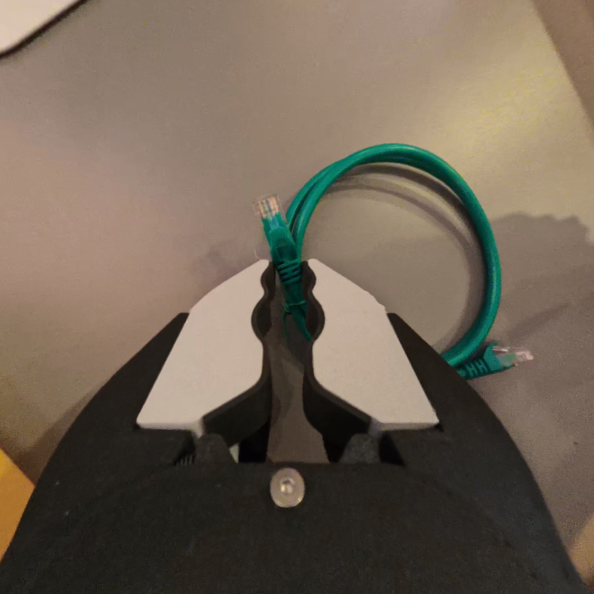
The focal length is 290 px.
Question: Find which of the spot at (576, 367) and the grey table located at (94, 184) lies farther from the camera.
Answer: The spot at (576, 367).

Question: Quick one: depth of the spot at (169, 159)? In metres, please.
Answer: ~0.145 m.

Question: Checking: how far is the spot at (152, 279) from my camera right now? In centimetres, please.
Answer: ~14.5 cm.

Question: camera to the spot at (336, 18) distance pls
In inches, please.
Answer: ~6.2 in.

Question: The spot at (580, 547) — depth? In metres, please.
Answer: ~0.197 m.

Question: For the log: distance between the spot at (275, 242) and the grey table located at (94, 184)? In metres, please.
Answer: ~0.098 m.

